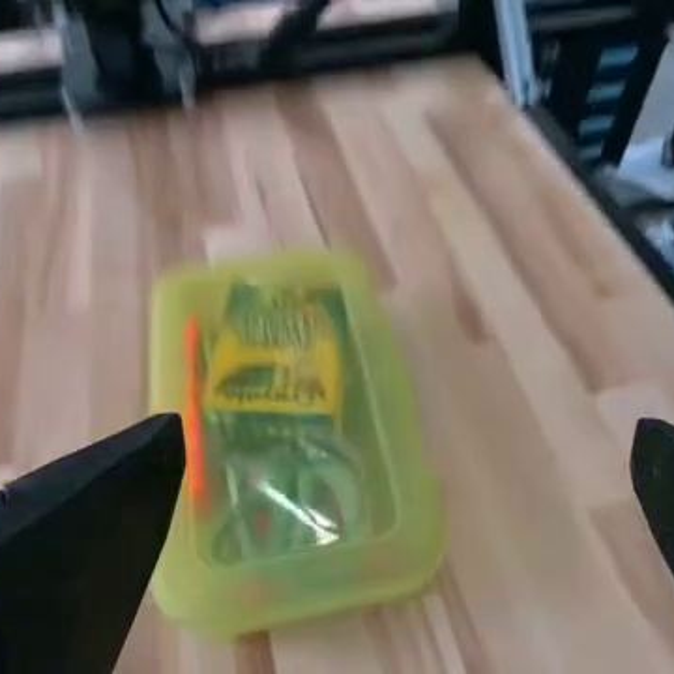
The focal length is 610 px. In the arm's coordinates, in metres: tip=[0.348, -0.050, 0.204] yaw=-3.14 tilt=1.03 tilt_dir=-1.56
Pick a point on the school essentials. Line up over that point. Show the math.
School essentials: at (263, 405)
Spot straight below the gripper: below the image
Error right in the image ≈ -0.069 m
Error up in the image ≈ 0.124 m
Image right, in the arm's axes = (cos(yaw), sin(yaw)) = (cos(-3.14), sin(-3.14)) = (-1.000, -0.002)
Image up, in the arm's axes = (-sin(yaw), cos(yaw)) = (0.002, -1.000)
Move = error right × image right + error up × image up = -0.069 × (-1.000, -0.002) + 0.124 × (0.002, -1.000) = (0.069, -0.124) m
Target = tip + move = (0.348, -0.050) + (0.069, -0.124) = (0.417, -0.174) m
Length of the move = √(0.069² + (-0.124)²) = 0.142 m
Lined up before moving (within 0.02 m)? 0.142 ≥ 0.02, so no
